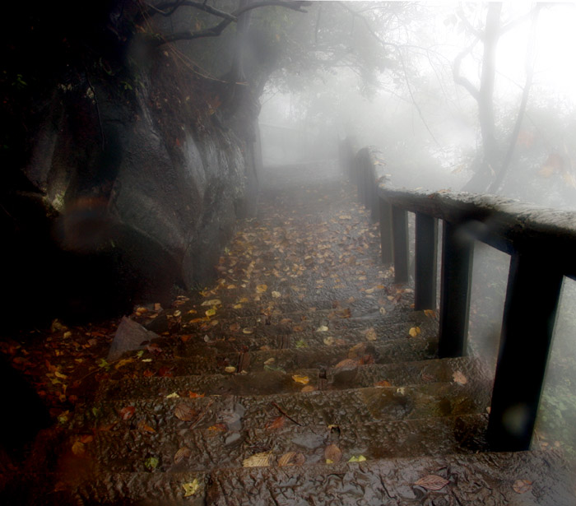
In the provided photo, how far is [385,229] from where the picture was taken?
5.08 metres

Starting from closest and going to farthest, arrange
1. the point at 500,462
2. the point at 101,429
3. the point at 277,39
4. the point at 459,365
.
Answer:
the point at 500,462, the point at 101,429, the point at 459,365, the point at 277,39

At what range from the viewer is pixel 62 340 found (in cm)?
320

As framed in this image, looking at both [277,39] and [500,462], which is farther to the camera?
[277,39]

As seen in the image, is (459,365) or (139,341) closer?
(459,365)

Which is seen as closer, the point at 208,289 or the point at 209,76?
the point at 208,289

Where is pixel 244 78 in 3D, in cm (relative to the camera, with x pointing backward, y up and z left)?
(-645, 320, 79)

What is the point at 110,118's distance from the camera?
3.40 m

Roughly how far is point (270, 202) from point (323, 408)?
348 inches

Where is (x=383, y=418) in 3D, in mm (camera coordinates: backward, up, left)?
(-1774, -835, -484)

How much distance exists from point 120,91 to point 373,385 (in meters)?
3.53

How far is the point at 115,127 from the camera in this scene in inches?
136

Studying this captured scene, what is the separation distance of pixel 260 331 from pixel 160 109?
284 centimetres

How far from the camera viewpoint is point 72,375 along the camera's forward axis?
8.82 ft

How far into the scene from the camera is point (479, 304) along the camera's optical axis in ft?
28.4

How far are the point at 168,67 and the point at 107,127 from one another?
5.61ft

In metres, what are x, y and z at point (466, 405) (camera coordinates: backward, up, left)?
(-1.82, -0.79, -0.93)

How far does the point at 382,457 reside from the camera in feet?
4.84

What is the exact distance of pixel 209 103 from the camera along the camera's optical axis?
616cm

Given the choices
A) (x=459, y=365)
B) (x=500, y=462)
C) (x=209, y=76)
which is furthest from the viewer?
(x=209, y=76)

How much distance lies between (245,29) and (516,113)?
12.2 meters

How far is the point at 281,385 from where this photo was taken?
221 centimetres

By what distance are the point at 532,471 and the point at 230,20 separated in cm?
434
